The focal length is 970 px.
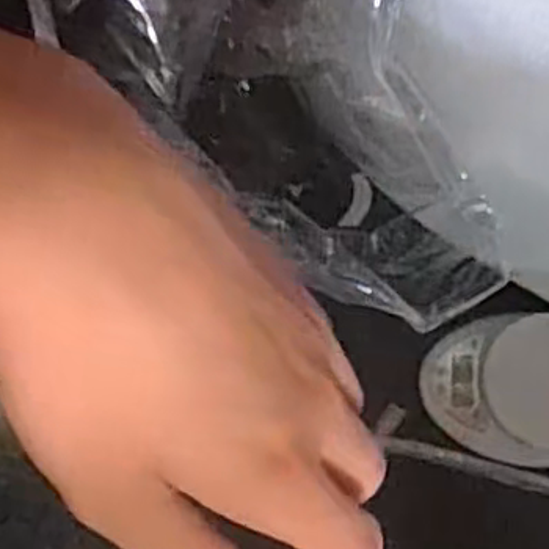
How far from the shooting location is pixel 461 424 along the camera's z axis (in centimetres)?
75.4

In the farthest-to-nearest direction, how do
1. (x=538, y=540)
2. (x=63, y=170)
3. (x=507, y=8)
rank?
(x=538, y=540), (x=507, y=8), (x=63, y=170)

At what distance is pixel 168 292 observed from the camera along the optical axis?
0.206 metres

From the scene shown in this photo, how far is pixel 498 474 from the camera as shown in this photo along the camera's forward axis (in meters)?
0.745

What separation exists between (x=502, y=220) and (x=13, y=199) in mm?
478

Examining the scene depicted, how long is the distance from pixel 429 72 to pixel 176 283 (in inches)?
13.52

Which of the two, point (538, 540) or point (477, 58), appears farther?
point (538, 540)

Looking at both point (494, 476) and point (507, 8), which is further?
point (494, 476)

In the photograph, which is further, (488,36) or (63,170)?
(488,36)

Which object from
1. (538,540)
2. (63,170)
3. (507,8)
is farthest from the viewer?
(538,540)

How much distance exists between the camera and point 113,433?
21.8cm

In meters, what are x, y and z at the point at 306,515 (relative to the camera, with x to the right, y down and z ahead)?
(0.008, 0.062, 0.249)

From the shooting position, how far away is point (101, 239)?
197mm

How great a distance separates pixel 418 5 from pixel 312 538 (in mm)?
313

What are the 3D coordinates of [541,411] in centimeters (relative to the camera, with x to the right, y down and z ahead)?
(20.7, 10.6, 74.4)

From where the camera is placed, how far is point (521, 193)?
1.949 ft

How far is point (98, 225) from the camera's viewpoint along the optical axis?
0.645ft

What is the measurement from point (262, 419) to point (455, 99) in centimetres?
34.7

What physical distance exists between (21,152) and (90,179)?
0.014 m

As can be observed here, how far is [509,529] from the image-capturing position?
727 mm

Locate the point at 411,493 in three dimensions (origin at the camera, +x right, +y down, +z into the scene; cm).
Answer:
(10.6, 16.8, 73.8)

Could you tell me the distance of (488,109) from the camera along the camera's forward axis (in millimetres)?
535

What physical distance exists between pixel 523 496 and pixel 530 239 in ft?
0.723
